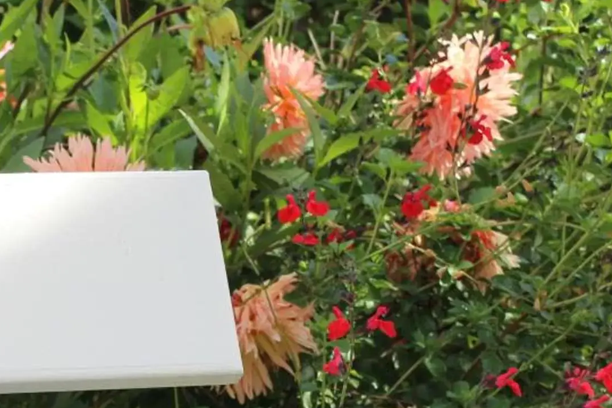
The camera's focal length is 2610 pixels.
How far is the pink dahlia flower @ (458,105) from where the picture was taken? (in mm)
1821 millimetres or so.

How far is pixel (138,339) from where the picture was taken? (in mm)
1636 millimetres or so.

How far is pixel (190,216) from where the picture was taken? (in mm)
1655 millimetres or so.

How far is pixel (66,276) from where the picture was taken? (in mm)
1640 millimetres or so.

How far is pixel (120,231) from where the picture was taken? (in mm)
1650 millimetres or so.

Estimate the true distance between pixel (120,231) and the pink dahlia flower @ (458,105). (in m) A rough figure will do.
0.30 metres

